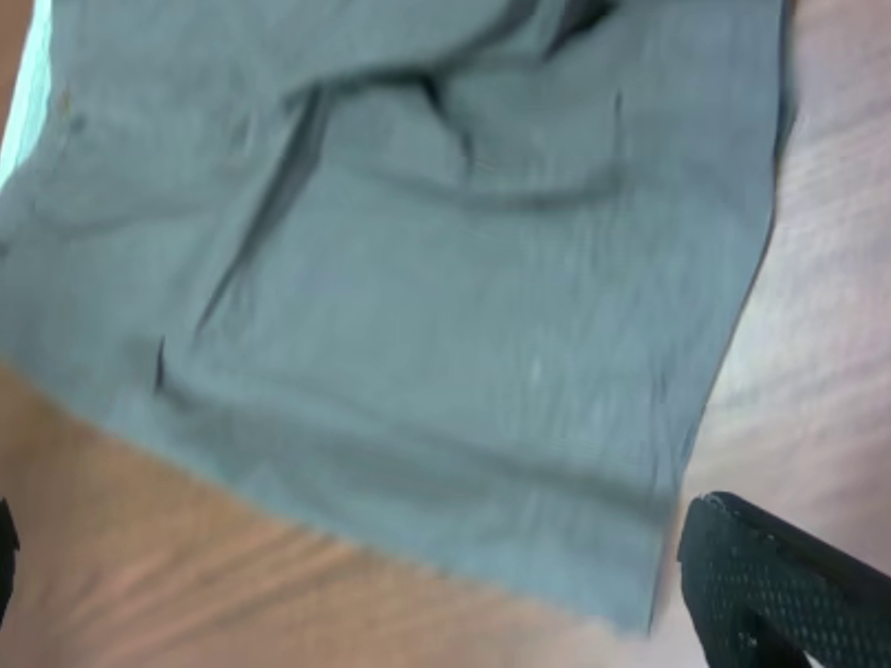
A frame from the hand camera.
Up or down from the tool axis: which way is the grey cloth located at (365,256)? down
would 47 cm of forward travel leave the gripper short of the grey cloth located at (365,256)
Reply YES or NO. NO
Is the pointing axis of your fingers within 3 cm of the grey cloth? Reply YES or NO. NO
